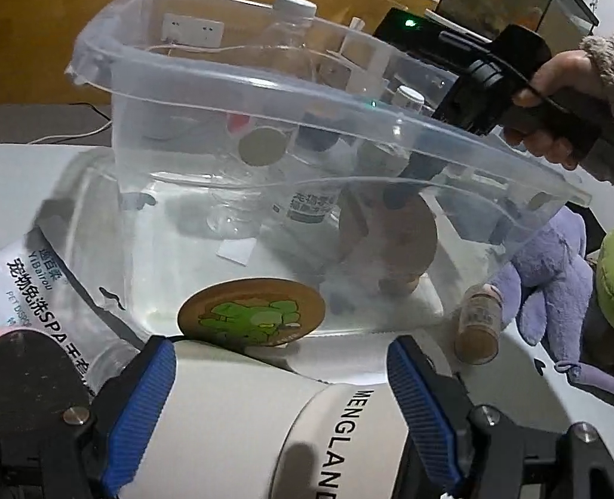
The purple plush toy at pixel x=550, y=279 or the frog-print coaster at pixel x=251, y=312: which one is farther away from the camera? The purple plush toy.
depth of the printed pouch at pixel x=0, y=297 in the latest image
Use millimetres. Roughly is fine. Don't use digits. One hundred ninety-nine millimetres.
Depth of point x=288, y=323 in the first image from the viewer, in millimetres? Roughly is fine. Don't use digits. Two hundred forty-two millimetres.
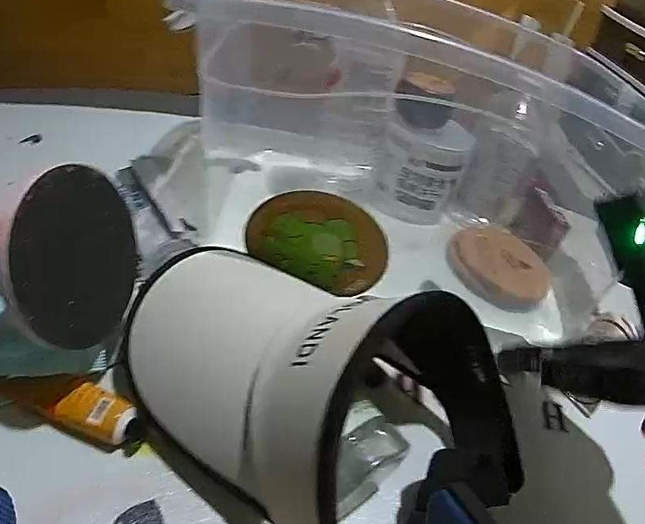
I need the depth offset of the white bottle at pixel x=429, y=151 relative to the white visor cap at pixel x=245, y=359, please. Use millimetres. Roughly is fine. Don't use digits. Sixty millimetres.
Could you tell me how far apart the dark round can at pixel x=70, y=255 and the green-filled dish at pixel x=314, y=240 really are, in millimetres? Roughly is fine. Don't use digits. One hundred fifty-six millimetres.
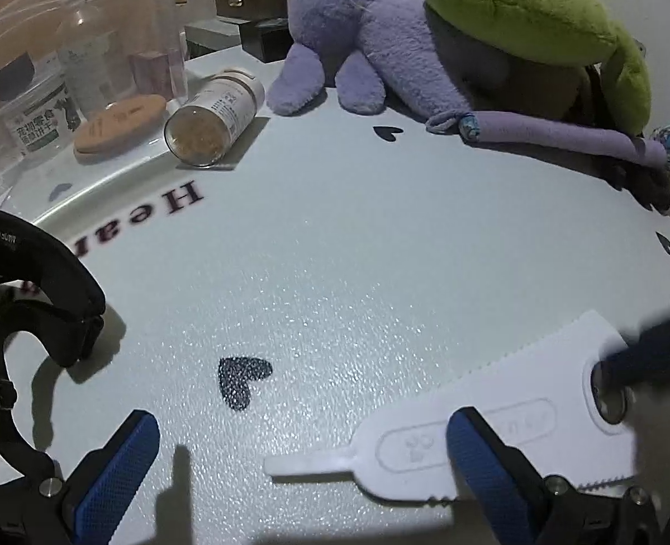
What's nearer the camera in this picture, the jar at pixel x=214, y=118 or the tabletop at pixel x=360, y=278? The tabletop.
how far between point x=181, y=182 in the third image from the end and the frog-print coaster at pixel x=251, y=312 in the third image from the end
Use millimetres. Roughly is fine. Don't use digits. Ninety-seven millimetres.
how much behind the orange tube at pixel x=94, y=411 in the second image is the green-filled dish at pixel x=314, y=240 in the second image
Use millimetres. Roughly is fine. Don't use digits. Eighty-seven millimetres.
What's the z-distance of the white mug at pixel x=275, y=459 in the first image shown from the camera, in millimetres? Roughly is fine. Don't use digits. One hundred fifty-three millimetres.
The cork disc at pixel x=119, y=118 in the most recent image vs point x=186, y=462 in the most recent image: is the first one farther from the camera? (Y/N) Y.
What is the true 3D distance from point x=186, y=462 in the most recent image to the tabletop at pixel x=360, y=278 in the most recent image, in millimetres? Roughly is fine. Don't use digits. One hundred sixteen millimetres.
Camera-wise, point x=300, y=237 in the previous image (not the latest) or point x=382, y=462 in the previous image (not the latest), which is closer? Point x=382, y=462 in the previous image (not the latest).
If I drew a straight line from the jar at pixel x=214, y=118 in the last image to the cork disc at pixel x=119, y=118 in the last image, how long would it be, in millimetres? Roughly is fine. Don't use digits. One hundred forty-three millimetres.
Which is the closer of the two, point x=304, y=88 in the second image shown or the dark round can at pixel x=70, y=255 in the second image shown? The dark round can at pixel x=70, y=255 in the second image shown.
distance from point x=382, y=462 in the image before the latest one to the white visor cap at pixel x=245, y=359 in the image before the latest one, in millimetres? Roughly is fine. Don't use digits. Eighty-two millimetres.
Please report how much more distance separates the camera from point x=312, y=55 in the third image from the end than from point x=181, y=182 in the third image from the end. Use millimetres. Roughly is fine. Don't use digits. One hundred eighty-nine millimetres.
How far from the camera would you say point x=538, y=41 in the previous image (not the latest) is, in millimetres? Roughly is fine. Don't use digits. Four hundred thirty-five millimetres.
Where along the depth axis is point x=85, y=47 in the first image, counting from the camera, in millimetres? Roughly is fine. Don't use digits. One hundred one millimetres.
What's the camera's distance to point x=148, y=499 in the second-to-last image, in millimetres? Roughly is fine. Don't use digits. Two hundred twenty-three millimetres.
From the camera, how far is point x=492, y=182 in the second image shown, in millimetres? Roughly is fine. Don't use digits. Two hundred ninety-five millimetres.
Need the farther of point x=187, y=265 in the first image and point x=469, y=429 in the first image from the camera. Point x=187, y=265 in the first image.
